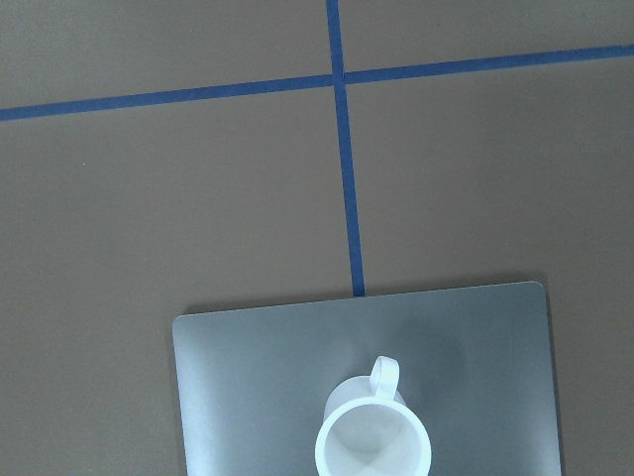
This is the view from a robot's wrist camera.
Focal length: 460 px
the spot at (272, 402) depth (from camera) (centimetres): 38.0
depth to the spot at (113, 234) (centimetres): 39.2
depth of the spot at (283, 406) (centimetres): 38.0
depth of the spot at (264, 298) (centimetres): 39.0
